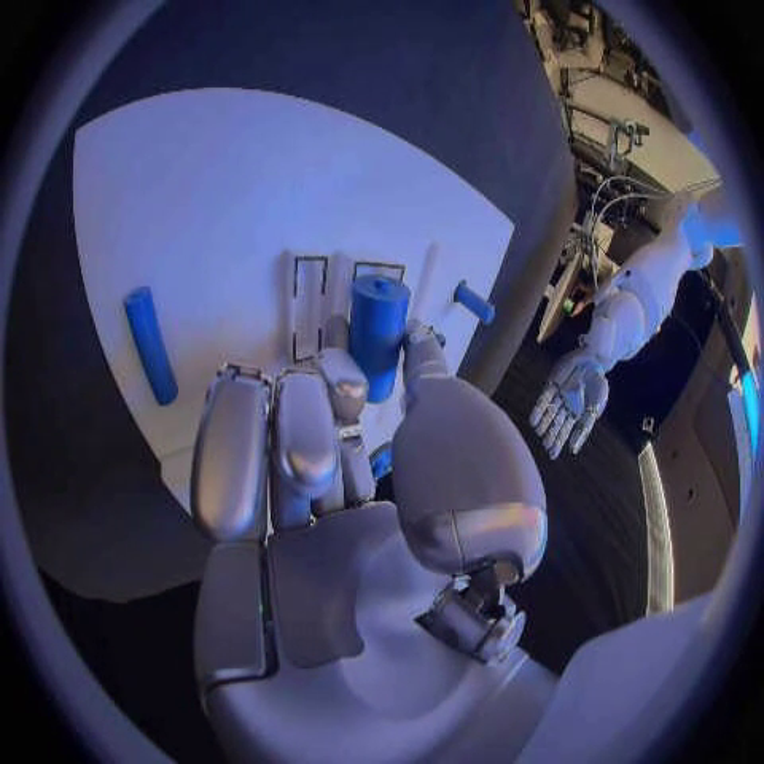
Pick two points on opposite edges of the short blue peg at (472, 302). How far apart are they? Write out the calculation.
Physical span ≈ 4.2 cm
Opposite edges: (456, 288), (493, 320)
Apparent span = √((493 - 456)² + (320 - 288)²) = 49 px
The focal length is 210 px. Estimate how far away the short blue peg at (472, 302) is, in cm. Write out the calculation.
Distance from the camera = focal length × physical span / apparent span = 210 × 4.2 / 49 = 18.0 cm
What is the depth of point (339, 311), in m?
0.130
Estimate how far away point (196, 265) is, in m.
0.070
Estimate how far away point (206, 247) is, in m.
0.069
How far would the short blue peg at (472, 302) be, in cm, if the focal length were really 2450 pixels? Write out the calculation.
Distance from the camera = focal length × physical span / apparent span = 2450 × 4.2 / 49 = 210.0 cm
